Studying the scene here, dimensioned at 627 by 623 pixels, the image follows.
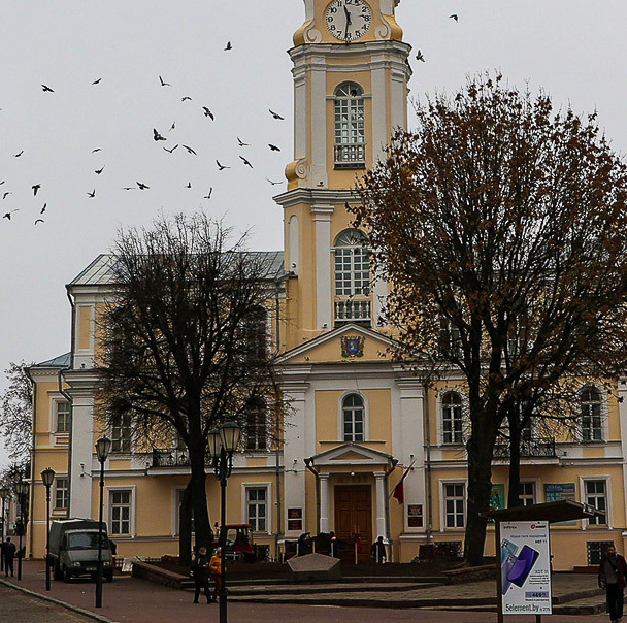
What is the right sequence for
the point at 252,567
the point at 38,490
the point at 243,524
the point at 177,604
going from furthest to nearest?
the point at 38,490, the point at 243,524, the point at 252,567, the point at 177,604

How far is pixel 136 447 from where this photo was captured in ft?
185

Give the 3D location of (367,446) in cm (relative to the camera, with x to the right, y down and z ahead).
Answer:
(229, 569, 5403)

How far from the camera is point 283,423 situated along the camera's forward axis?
2117 inches

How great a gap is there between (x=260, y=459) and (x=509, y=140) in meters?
23.5

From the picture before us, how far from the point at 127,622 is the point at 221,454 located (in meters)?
3.96

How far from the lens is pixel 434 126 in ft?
122

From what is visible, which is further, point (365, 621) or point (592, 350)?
point (592, 350)

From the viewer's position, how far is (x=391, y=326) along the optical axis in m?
55.5

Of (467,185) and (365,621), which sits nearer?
(365,621)

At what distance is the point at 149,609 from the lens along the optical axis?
103ft

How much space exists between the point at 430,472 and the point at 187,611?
79.5 ft

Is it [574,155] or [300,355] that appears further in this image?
[300,355]

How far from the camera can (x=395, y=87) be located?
2263 inches

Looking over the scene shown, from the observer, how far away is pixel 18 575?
49.6 meters

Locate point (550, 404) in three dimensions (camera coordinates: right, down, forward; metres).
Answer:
(8.39, 3.31, 45.08)

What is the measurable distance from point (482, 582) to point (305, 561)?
19.3 feet

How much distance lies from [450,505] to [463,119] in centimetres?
2183

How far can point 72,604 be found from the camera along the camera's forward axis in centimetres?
3193

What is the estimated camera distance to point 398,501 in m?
53.3

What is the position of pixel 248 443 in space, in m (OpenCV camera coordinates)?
(-2.74, 5.50, 53.69)

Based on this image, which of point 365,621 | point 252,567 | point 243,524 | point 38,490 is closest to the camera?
point 365,621

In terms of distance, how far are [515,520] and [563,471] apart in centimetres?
3085
